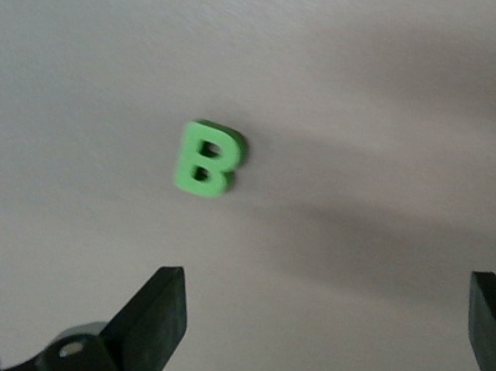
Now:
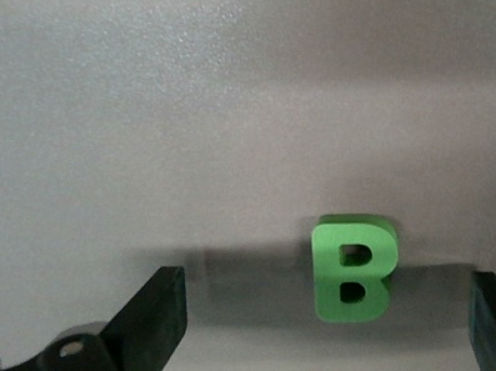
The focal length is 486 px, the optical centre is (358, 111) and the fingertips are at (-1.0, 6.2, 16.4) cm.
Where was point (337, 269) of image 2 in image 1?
[194, 154]
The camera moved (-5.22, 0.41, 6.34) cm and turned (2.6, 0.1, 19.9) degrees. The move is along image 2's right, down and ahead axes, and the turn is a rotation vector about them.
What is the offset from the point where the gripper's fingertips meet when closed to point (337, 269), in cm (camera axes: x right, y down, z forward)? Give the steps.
Same point in image 1: (194, 154)
Lens distortion: small
Without the rotation = (194, 154) rotated by (-2.6, -0.1, -19.9) degrees = (220, 230)
Parallax in x = 220 - 337 = -117 px
Pixels from centre = 220 - 358 = -138 px
Depth = (focal length · move right - pixels from centre · move ahead) / parallax = (486 · (-5.22) - (-138) · 6.34) / (-117) = (-2536.92 - (-874.92)) / (-117) = -1662 / (-117) = 14.2 cm
Right of the camera = (x - centre x) · depth / focal length = (337 - 358) · 14.2 / 486 = -0.6 cm
Down from the camera = (y - centre y) · depth / focal length = (269 - 111) · 14.2 / 486 = 4.6 cm
Offset = (right, down, depth) - fingertips = (-0.6, 4.6, 14.2) - (-1.0, 6.2, 16.4) = (0.4, -1.6, -2.2) cm
Between the fingers? maybe
